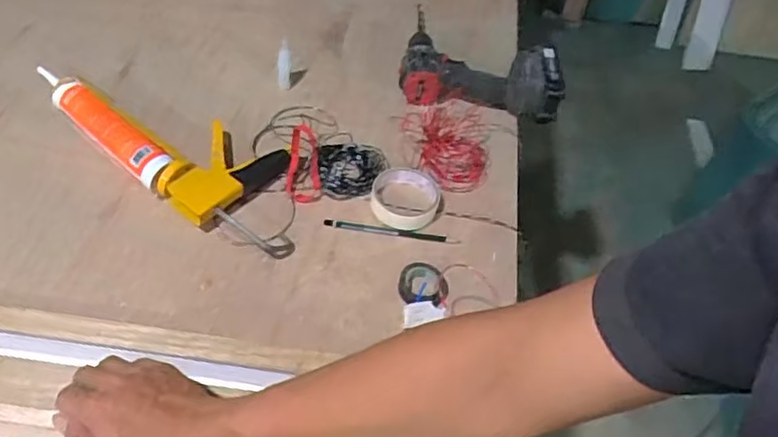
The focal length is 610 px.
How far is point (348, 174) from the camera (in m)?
0.792
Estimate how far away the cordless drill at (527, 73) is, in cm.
93.4
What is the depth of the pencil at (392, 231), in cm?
75.4
